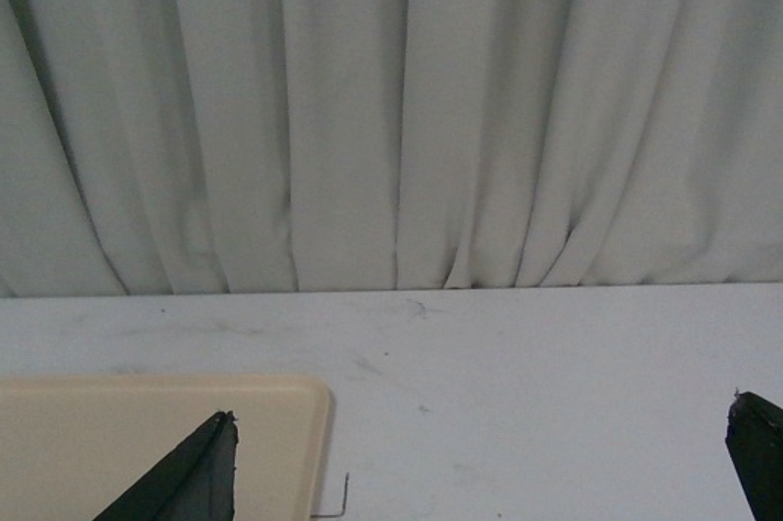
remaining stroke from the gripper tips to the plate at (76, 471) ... 22.7 cm.
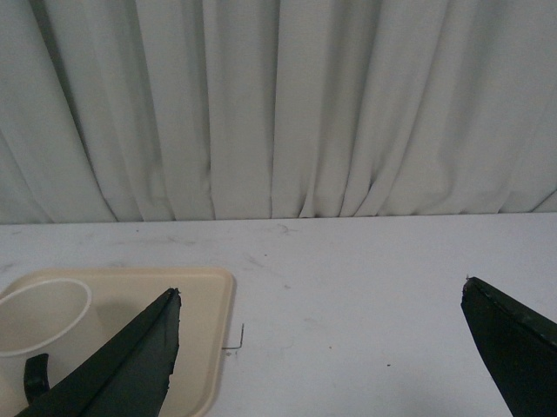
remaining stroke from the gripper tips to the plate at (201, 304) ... 25.7 cm.
